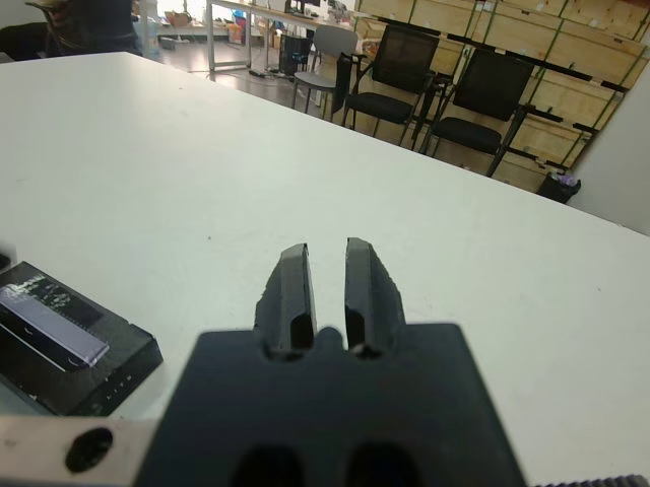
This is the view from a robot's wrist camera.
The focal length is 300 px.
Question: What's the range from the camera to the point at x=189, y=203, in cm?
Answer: Approximately 31.5 cm.

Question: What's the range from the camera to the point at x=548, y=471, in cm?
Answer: Approximately 17.5 cm.

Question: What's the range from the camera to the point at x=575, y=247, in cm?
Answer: Approximately 39.8 cm.

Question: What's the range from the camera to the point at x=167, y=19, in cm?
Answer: Approximately 316.2 cm.

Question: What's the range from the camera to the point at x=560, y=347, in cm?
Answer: Approximately 25.6 cm.

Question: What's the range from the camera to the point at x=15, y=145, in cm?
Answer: Approximately 33.2 cm.

